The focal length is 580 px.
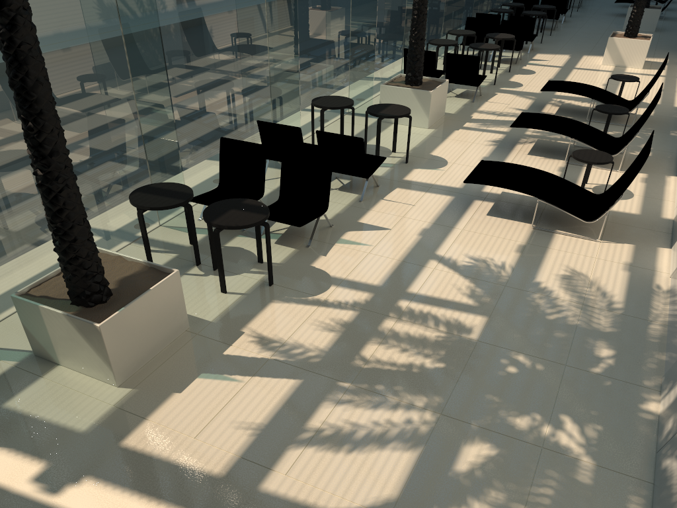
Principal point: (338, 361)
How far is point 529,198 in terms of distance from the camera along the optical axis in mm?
8244

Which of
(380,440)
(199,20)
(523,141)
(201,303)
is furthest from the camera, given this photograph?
(523,141)

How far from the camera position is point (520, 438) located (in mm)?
4552

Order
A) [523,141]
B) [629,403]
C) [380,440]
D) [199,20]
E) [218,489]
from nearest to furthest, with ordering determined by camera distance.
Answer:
[218,489] < [380,440] < [629,403] < [199,20] < [523,141]

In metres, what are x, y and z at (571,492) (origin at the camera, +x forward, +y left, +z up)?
(4.14, -1.67, -0.94)

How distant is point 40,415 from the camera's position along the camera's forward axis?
468 cm

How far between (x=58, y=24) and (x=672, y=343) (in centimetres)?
654

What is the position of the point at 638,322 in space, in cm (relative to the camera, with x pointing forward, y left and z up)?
(583, -304, 39)

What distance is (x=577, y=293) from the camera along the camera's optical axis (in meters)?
6.25

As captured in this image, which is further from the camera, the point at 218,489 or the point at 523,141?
the point at 523,141

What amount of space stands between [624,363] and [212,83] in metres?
6.04

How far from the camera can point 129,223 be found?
6889 millimetres

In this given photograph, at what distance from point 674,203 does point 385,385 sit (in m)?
5.90

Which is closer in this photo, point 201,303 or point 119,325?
point 119,325

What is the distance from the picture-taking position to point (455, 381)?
5.07m

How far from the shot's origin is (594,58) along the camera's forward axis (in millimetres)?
15693

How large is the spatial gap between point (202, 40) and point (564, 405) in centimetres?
607

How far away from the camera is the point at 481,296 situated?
617 centimetres

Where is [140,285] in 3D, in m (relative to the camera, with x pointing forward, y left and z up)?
(5.07, 1.74, 0.67)

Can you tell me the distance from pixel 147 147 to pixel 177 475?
14.2 ft

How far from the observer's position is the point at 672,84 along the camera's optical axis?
13.6 m

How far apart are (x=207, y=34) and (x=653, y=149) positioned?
299 inches

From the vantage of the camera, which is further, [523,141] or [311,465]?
[523,141]
